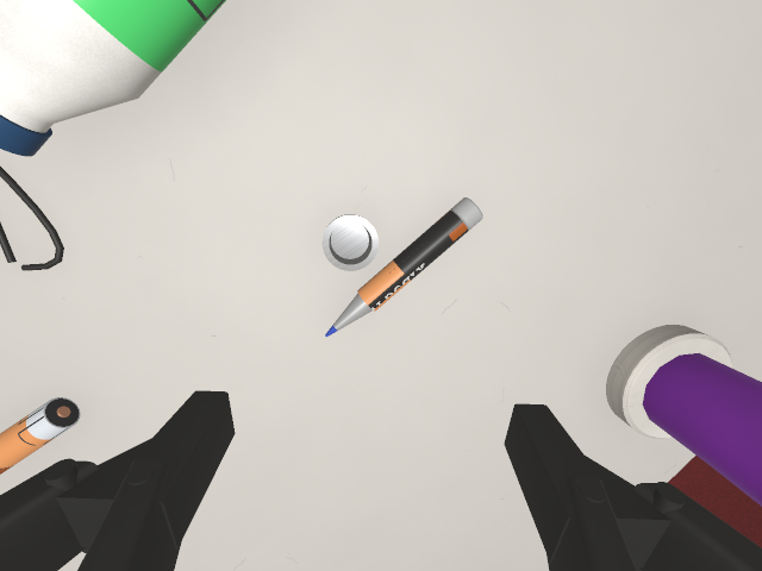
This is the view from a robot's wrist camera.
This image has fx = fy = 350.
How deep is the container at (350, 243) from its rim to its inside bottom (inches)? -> about 0.5 in
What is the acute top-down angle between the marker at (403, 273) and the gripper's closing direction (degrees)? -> about 43 deg
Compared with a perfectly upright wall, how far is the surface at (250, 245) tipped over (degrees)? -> about 90 deg
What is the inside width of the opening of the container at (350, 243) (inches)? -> about 1.0 in
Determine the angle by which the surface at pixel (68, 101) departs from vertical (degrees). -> about 22 deg
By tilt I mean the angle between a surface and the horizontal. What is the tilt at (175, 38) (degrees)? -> about 87 deg
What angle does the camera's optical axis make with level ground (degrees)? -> about 73 deg
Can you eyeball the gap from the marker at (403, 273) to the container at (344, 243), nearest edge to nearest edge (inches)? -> about 0.4 in
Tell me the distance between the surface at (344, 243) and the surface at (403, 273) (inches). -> about 1.6 in
